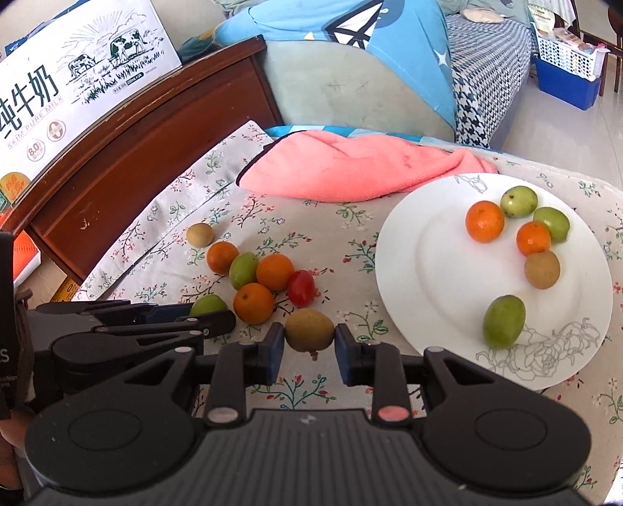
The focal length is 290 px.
[request] how far away is the spot at x=192, y=194 from the camera in this shot
Measure in centimetres. Leave out the unit.
[reply] 38.3
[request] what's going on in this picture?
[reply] a black gripper is reaching toward a round brown fruit among a bunch of small orange, green, red and brown fruits, with more on a white plate and a pink cloth nearby.
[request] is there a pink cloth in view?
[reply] yes, there's a folded pink cloth behind the fruit.
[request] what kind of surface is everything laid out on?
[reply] it's all on a pale tablecloth with a floral print.
[request] Who's farther from the camera here, the brown fruit at x=310, y=330 or the white plate at x=425, y=273?
[reply] white plate
